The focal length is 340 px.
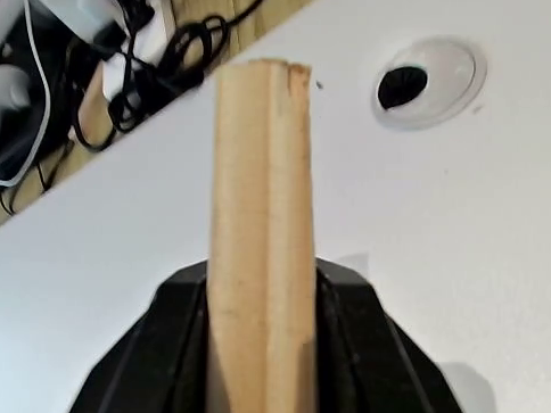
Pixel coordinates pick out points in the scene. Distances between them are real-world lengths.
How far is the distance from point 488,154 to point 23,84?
54.8 centimetres

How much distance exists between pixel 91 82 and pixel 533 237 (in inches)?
19.34

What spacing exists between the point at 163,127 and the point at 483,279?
11.02 inches

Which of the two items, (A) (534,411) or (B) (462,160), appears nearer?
(A) (534,411)

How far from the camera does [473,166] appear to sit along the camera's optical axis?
0.554ft

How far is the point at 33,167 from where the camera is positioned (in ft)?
1.477

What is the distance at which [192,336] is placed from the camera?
0.197 feet

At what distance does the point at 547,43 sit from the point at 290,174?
6.98 inches

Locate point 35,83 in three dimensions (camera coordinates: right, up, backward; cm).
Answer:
(-32.7, 16.6, -48.6)

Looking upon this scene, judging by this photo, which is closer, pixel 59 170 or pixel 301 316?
pixel 301 316

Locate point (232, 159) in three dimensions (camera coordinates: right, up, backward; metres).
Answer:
(-0.010, 0.010, -0.080)

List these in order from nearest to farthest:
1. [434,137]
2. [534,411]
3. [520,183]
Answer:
[534,411], [520,183], [434,137]

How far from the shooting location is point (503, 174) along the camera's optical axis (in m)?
0.160

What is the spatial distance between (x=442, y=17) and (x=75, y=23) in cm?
41.0

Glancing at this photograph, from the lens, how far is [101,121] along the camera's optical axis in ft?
1.330

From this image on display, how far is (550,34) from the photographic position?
0.181 m

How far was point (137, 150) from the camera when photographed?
330 millimetres

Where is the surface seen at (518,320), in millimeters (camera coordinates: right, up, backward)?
(93, -44, -131)

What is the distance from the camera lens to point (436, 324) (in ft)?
0.470

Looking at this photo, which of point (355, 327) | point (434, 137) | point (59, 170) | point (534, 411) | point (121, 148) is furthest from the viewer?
point (59, 170)

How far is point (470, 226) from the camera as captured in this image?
0.156 meters

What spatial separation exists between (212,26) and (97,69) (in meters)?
0.199

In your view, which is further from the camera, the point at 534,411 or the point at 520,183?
the point at 520,183
